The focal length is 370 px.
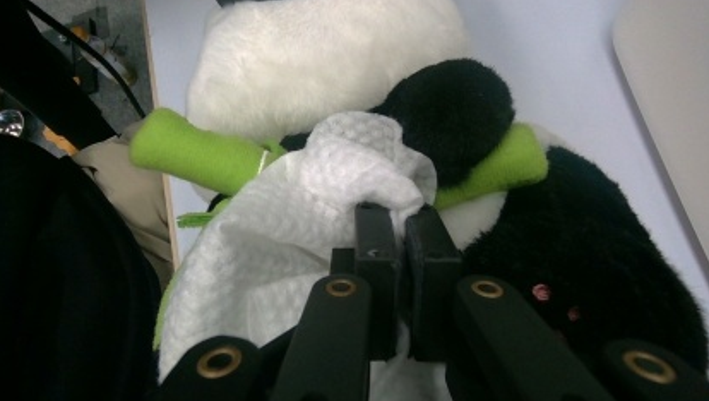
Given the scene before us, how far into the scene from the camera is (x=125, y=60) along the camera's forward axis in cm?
112.1

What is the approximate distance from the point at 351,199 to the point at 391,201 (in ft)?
0.040

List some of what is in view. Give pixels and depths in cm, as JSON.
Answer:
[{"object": "white wipe", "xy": [273, 244], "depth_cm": 10.5}]

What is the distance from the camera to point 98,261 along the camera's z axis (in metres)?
0.292

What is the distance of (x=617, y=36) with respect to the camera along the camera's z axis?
21.8cm

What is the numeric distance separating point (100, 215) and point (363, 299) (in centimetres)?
33.0

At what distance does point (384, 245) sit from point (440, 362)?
1.12 inches

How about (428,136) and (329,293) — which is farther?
(428,136)

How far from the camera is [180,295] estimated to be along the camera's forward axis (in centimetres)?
9.5

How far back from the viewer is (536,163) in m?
0.118

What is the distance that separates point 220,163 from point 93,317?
22.1cm

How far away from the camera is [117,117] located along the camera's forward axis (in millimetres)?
1082

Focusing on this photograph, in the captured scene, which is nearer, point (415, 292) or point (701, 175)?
point (415, 292)

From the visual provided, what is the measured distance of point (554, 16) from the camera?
0.243 m

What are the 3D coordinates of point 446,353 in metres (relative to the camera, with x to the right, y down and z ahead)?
(0.020, 0.034, 0.082)

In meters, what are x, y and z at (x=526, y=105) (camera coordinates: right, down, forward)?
(0.105, -0.058, 0.226)

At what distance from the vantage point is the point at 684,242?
0.623ft

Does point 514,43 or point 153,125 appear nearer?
point 153,125
